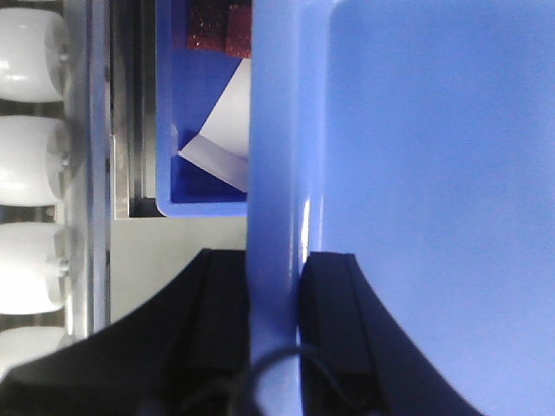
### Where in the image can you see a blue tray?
(434, 173)

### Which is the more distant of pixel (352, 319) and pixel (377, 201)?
It would be pixel (377, 201).

